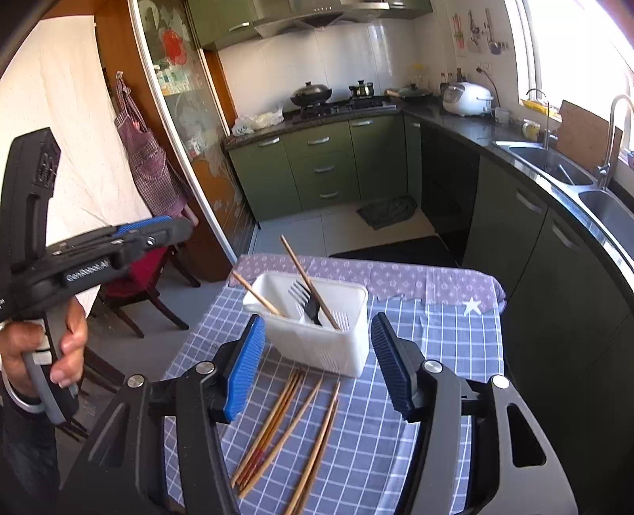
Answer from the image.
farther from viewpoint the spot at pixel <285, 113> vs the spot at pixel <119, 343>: the spot at pixel <285, 113>
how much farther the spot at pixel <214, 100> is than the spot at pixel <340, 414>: 113 cm
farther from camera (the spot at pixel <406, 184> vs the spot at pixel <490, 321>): the spot at pixel <406, 184>
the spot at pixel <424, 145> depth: 125 cm
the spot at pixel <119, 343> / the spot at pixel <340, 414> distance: 201 cm
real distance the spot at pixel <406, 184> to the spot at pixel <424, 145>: 57 cm
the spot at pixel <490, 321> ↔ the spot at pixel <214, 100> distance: 201 cm
